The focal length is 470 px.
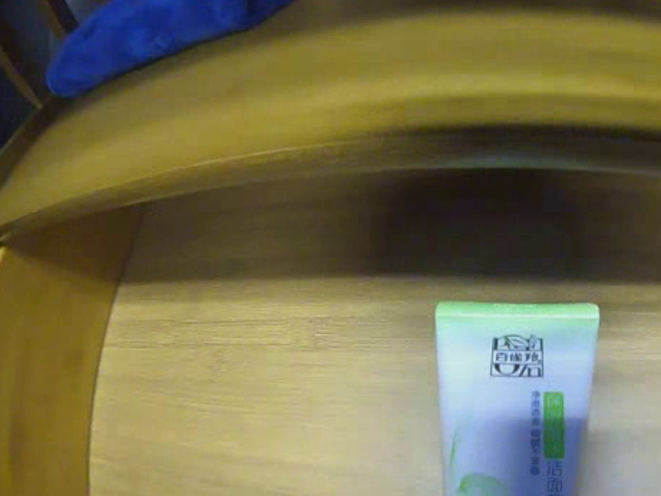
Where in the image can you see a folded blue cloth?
[195,2]

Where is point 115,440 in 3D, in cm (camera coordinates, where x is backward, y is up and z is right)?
(-24.4, -11.5, -14.2)

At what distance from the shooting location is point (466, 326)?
11.2 centimetres

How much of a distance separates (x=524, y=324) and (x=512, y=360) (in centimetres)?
1.1

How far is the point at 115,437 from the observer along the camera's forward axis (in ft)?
0.804

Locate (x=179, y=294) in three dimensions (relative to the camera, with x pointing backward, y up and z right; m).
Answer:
(-0.280, -0.026, -0.094)

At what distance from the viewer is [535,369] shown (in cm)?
10.2

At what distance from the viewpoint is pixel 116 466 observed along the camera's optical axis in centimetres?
23.5

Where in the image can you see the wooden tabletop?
(496, 66)

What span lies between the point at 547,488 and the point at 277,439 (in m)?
0.146

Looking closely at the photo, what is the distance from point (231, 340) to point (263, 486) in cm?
8.8

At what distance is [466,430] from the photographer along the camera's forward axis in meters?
0.105

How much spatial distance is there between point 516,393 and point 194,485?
7.45 inches

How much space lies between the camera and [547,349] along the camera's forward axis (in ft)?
0.337

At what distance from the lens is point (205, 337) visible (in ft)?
0.838

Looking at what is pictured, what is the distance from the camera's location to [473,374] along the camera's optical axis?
10.8 centimetres
